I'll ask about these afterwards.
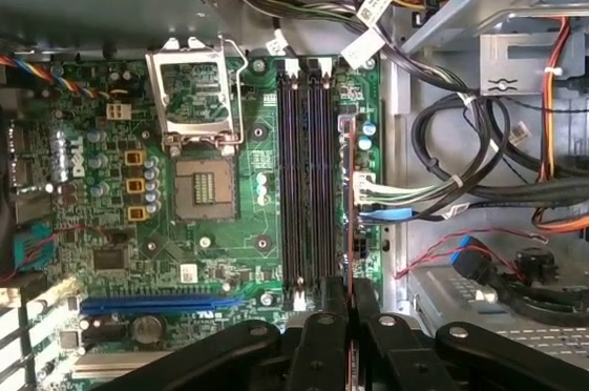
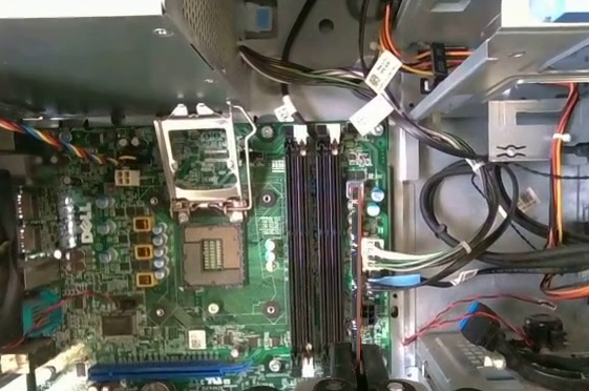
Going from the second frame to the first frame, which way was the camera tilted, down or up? down
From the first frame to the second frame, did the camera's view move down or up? up
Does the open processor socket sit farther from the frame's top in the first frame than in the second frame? no
